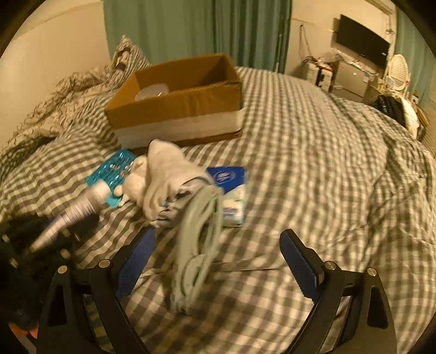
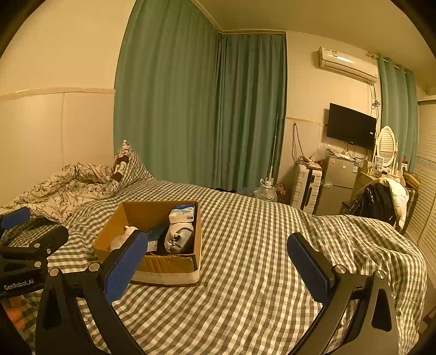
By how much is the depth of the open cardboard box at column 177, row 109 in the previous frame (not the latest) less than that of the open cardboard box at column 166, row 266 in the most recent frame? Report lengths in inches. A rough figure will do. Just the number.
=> 2
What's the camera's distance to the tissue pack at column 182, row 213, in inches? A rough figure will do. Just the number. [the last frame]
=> 14
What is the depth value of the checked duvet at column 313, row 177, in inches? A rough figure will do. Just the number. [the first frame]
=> 9
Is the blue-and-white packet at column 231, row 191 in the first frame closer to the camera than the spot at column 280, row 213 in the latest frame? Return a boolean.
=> true
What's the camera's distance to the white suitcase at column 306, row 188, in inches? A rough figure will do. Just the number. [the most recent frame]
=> 64
